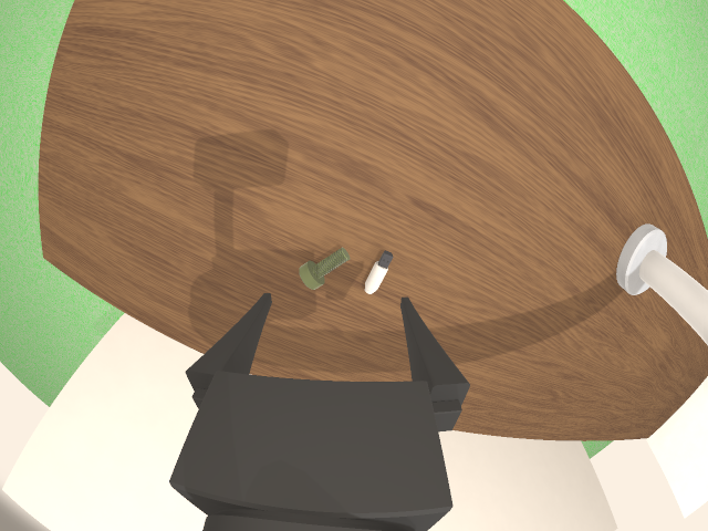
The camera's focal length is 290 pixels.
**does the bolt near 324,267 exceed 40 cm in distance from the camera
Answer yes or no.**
no

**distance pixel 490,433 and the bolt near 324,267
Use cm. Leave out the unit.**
40.9

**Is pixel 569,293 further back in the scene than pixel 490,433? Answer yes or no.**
no

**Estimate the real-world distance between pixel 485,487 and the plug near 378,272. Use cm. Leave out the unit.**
84.2

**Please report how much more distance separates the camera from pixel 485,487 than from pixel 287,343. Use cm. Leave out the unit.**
33.6

